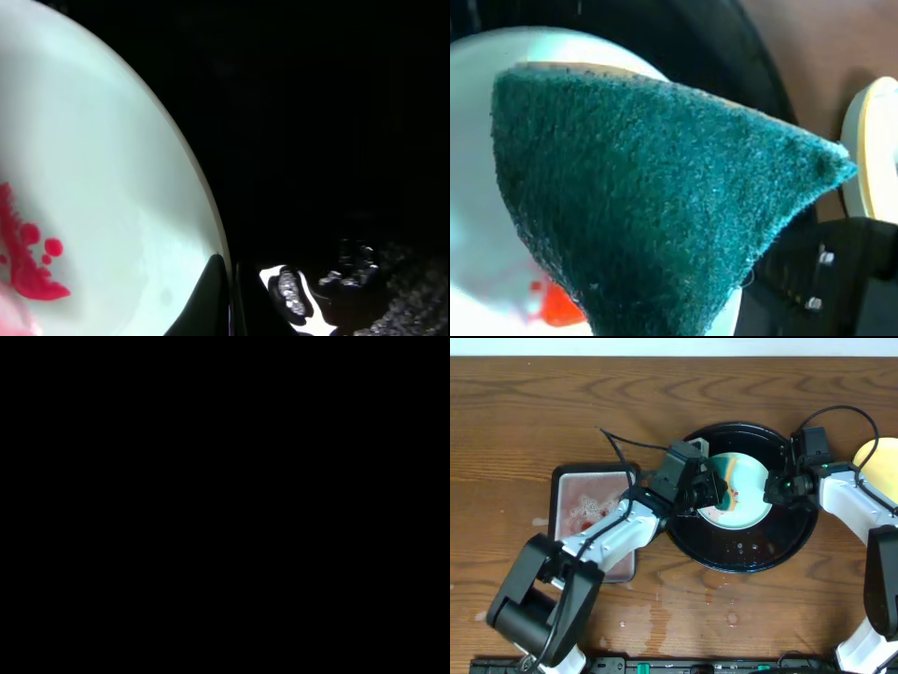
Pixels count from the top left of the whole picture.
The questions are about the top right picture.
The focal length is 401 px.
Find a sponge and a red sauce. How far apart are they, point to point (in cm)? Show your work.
Sponge: pixel (658, 205), depth ~ 6.8 cm
Red sauce: pixel (557, 307), depth ~ 17.2 cm
Difference across the image ~ 5.8 cm
Depth difference = 17.2 - 6.8 = 10.4 cm
Straight-line distance = sqrt(difference across the image**2 + depth difference**2) = sqrt(5.8**2 + 10.4**2) = 11.9 cm
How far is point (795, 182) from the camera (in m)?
0.07
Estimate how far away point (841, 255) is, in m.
0.17
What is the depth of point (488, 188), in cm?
15.3
